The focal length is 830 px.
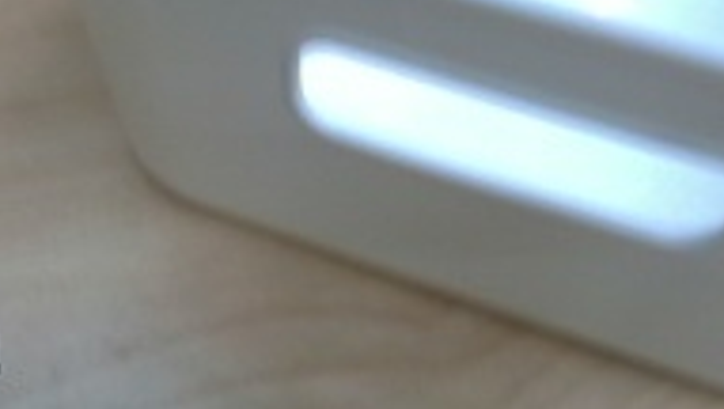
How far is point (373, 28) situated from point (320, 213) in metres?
0.06

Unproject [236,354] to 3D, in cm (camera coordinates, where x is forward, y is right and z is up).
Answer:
(17.7, -2.7, -3.2)

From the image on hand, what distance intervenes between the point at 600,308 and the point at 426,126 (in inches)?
2.61

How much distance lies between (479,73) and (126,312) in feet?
0.32

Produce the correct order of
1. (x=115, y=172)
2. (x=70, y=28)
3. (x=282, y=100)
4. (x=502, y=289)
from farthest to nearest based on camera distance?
1. (x=70, y=28)
2. (x=115, y=172)
3. (x=502, y=289)
4. (x=282, y=100)

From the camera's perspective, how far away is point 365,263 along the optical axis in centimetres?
18.9

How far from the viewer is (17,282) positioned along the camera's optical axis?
182 millimetres

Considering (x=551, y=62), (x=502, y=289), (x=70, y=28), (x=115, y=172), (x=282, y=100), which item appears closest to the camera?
(x=551, y=62)

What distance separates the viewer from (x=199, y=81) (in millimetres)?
155

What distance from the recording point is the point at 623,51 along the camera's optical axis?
0.12m

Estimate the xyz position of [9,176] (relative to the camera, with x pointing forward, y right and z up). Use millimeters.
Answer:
(197, -87, 7)

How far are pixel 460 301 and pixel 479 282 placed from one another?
0.01 meters

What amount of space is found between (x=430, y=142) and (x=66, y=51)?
10.2cm

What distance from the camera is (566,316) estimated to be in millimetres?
176

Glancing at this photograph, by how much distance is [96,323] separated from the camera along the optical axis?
17.9cm

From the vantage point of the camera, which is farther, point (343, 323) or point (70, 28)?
point (70, 28)

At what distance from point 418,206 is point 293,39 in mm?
45

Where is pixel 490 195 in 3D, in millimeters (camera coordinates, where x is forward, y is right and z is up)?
(155, 24, 2)

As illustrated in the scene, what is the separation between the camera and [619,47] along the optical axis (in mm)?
116

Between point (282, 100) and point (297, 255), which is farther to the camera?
point (297, 255)

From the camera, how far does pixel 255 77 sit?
0.15 metres

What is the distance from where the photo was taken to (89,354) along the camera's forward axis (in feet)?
0.57
